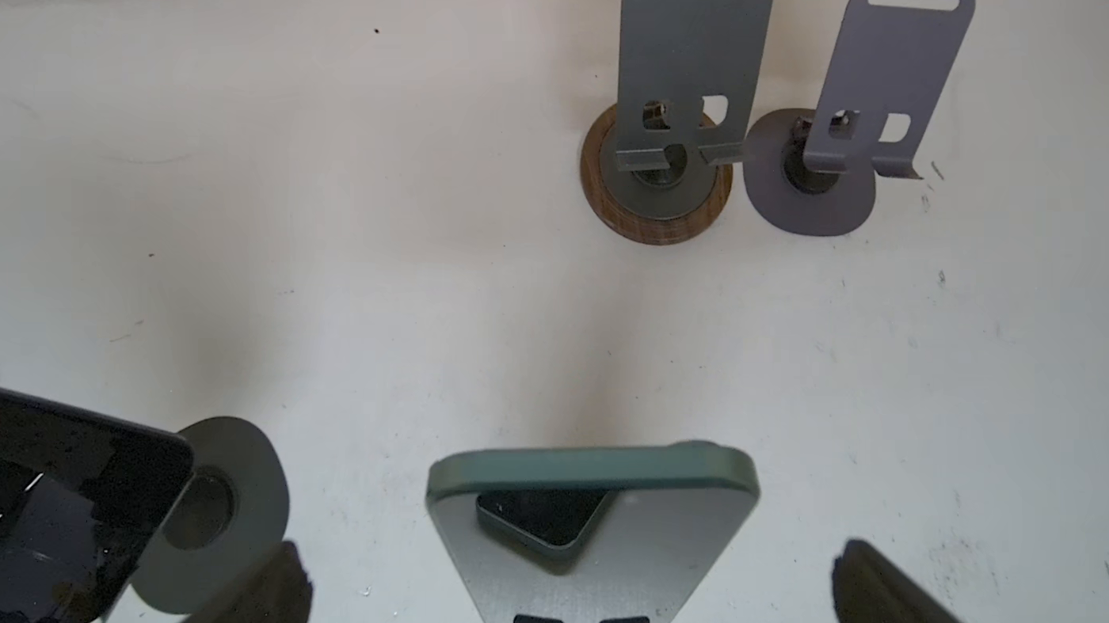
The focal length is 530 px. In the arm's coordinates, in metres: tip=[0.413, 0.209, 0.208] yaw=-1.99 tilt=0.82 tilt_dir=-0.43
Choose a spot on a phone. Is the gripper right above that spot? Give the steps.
Phone: at (590, 469)
Going straight down, the gripper lands at: (562, 516)
Offset right in the picture ~ 0.005 m
Offset up in the picture ~ 0.018 m
Picture right, in the arm's axes = (cos(yaw), sin(yaw)) = (cos(-1.99), sin(-1.99)) = (-0.407, -0.913)
Picture up, in the arm's axes = (-sin(yaw), cos(yaw)) = (0.913, -0.407)
Move = offset right * picture right + offset up * picture up = 0.005 * (-0.407, -0.913) + 0.018 * (0.913, -0.407) = (0.014, -0.012) m
Goal = tip + move = (0.413, 0.209) + (0.014, -0.012) = (0.427, 0.197) m
Length of the move = sqrt(0.014**2 + (-0.012)**2) = 0.018 m
Lined up (within 0.02 m)? 0.018 < 0.02, so yes
